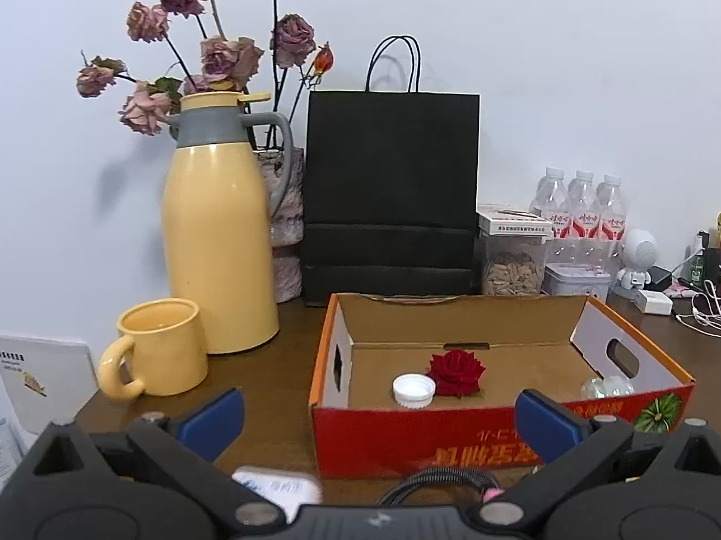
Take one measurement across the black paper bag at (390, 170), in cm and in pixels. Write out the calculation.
Actual size: about 24.6 cm
Edges: (306, 168), (476, 174)
Size in pixels = sqrt((476 - 306)^2 + (174 - 168)^2) = 170 px
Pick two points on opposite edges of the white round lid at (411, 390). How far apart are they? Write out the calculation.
Actual size: about 4.0 cm
Edges: (393, 390), (435, 390)
Size in pixels = 435 - 393 = 42 px
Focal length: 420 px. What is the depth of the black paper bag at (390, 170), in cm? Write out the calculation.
Depth = focal length * actual size / size in pixels = 420 * 24.6 / 170 = 60.8 cm
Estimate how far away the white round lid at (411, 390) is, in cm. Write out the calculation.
Depth = focal length * actual size / size in pixels = 420 * 4.0 / 42 = 40.0 cm
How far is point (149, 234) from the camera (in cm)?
70.2
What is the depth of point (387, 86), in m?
0.635
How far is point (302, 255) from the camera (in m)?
0.635
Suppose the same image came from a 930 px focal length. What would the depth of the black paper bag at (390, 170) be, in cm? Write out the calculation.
Depth = focal length * actual size / size in pixels = 930 * 24.6 / 170 = 134.6 cm
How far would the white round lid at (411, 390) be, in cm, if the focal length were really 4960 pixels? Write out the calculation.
Depth = focal length * actual size / size in pixels = 4960 * 4.0 / 42 = 472.4 cm
